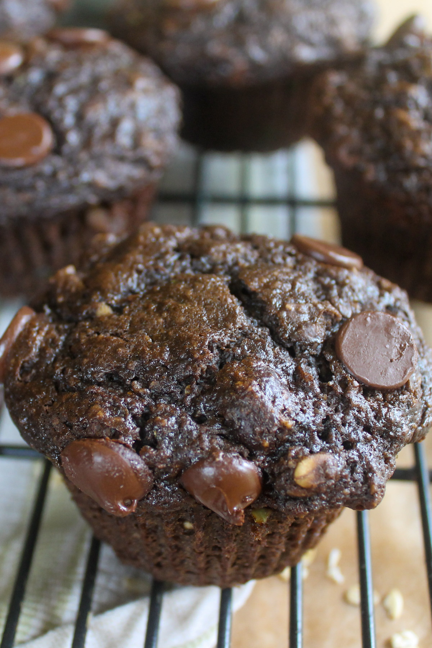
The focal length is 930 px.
Taking its longest dimension, the large chocolate chip @ (107, 473) measures about 2cm.
The z-distance from the camera to the brown paper liner @ (205, 541) is 22cm.
The distance between the lens and the large chocolate chip @ (107, 473) is 20cm.
